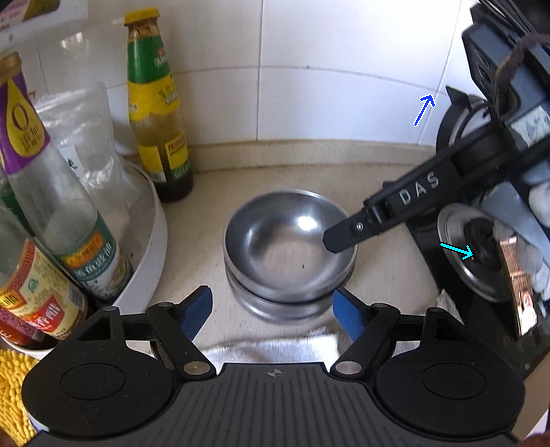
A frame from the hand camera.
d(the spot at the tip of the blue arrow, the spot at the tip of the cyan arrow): 29 cm.
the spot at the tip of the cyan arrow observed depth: 31 cm.
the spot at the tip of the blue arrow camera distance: 36 cm.
